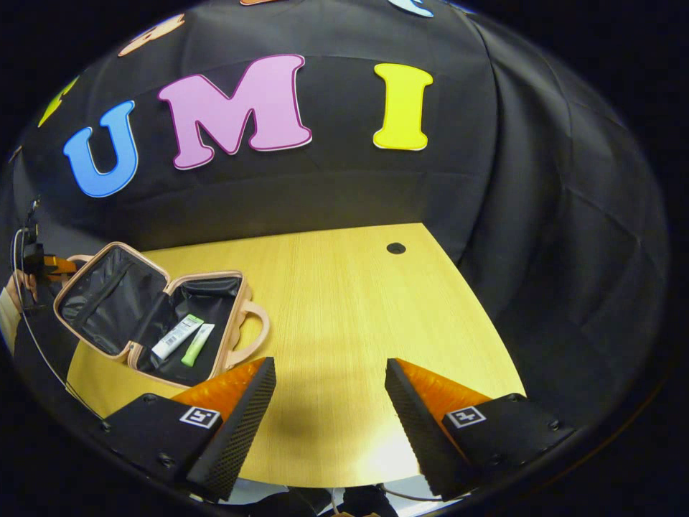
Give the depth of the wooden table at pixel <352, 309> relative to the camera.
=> 49.4 centimeters.
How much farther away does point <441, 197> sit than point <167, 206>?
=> 17.1 centimeters.
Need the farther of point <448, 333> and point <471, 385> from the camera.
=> Point <448, 333>.
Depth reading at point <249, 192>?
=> 57.4 centimeters.
